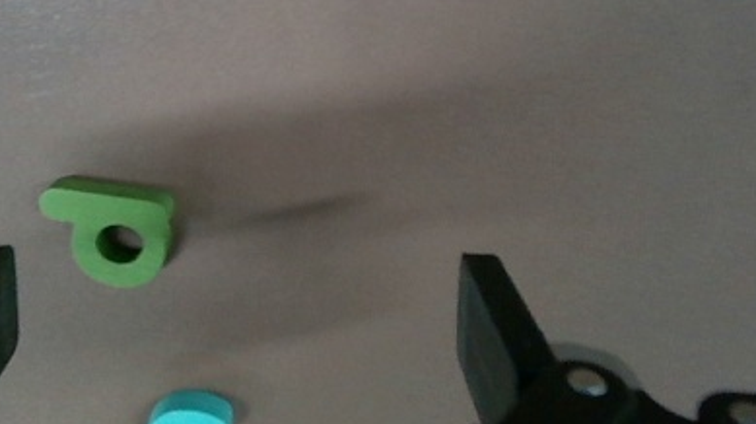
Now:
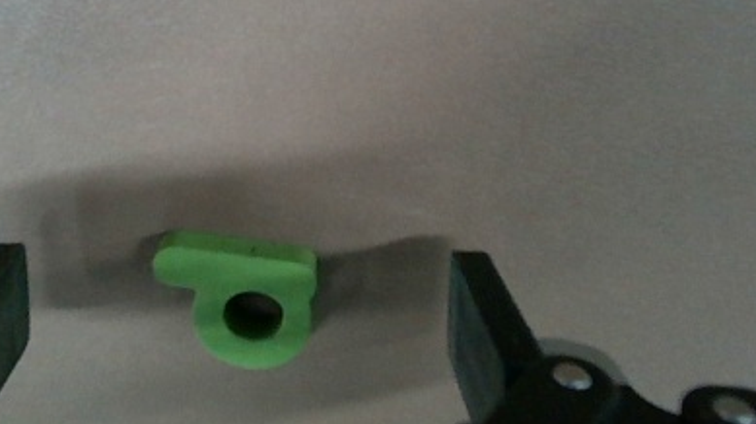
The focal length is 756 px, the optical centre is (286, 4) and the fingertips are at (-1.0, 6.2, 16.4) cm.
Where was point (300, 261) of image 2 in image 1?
[155, 200]
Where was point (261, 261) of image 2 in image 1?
[124, 201]
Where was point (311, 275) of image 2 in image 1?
[164, 210]
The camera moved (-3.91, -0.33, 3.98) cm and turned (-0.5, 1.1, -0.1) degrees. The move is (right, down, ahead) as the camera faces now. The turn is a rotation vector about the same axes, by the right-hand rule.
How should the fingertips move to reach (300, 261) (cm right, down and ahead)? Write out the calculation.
Match in image 1: (155, 200)
Lens distortion: small
Without the rotation = (155, 200) rotated by (0.5, -1.1, 0.1) degrees = (140, 193)
Parallax in x = 140 − 300 = -160 px
Pixels from centre = 140 − 286 = -146 px
Depth = (focal length × move right − pixels from centre × move ahead) ÷ parallax = (756 × (-3.91) − (-146) × 3.98) ÷ (-160) = (-2955.96 − (-581.08)) ÷ (-160) = -2374.88 ÷ (-160) = 14.8 cm
Right of the camera = (x − centre x) × depth ÷ focal length = (300 − 286) × 14.8 ÷ 756 = 0.3 cm
Down from the camera = (y − centre y) × depth ÷ focal length = (261 − 4) × 14.8 ÷ 756 = 5.0 cm
From the fingertips = (right, down, depth) − fingertips = (0.3, 5.0, 14.8) − (-1.0, 6.2, 16.4) = (1.3, -1.2, -1.6) cm
Between the fingers? maybe
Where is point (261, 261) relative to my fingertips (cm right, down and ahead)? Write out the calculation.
Match in image 1: (124, 201)
Lens distortion: small
Without the rotation = (124, 201) rotated by (0.5, -1.1, 0.1) degrees = (109, 195)
Parallax in x = 109 − 261 = -152 px
Pixels from centre = 109 − 286 = -177 px
Depth = (focal length × move right − pixels from centre × move ahead) ÷ parallax = (756 × (-3.91) − (-177) × 3.98) ÷ (-152) = (-2955.96 − (-704.46)) ÷ (-152) = -2251.5 ÷ (-152) = 14.8 cm
Right of the camera = (x − centre x) × depth ÷ focal length = (261 − 286) × 14.8 ÷ 756 = -0.5 cm
Down from the camera = (y − centre y) × depth ÷ focal length = (261 − 4) × 14.8 ÷ 756 = 5.0 cm
From the fingertips = (right, down, depth) − fingertips = (-0.5, 5.0, 14.8) − (-1.0, 6.2, 16.4) = (0.5, -1.2, -1.6) cm
Between the fingers? maybe
